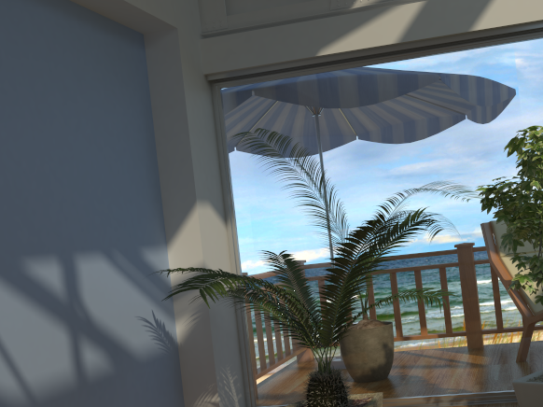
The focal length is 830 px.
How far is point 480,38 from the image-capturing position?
4.44 metres

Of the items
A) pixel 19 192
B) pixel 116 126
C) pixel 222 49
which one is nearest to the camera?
pixel 19 192

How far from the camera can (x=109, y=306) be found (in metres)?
3.89

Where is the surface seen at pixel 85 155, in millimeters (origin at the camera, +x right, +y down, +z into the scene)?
(-841, -216, 3859)

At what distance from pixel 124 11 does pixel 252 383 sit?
2.18m

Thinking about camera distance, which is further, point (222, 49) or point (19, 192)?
point (222, 49)

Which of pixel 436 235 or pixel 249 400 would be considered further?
pixel 249 400

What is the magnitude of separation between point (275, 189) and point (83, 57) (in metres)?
1.37

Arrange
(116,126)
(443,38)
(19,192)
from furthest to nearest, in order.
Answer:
(443,38)
(116,126)
(19,192)

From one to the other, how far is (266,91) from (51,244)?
1788 mm

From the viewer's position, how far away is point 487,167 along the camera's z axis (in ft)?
14.6

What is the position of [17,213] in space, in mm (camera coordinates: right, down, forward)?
(-983, 40, 3314)

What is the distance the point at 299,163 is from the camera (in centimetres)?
477

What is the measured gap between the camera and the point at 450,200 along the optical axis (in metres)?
4.50

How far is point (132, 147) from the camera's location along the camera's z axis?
4.32 metres

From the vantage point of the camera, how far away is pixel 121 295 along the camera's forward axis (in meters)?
4.01

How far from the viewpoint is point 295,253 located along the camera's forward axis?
4.77 meters

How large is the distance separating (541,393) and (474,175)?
4.31 feet

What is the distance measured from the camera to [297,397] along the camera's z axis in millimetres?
4758

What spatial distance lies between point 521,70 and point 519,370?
5.33 ft

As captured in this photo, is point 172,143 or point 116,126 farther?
point 172,143

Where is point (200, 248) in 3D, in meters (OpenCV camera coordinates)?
(-0.38, 0.24, 4.49)

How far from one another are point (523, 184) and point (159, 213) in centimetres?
194
